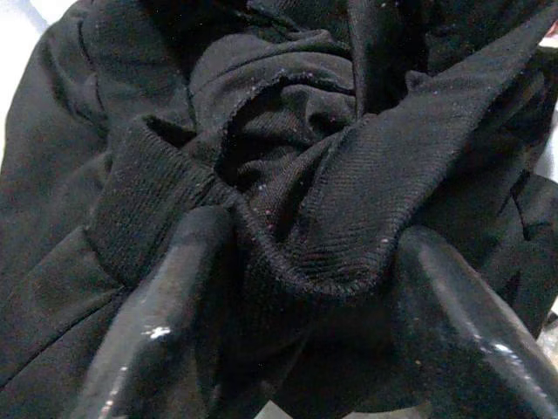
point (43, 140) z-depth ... 17.1 centimetres
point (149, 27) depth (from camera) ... 15.9 centimetres
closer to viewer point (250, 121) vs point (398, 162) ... point (398, 162)
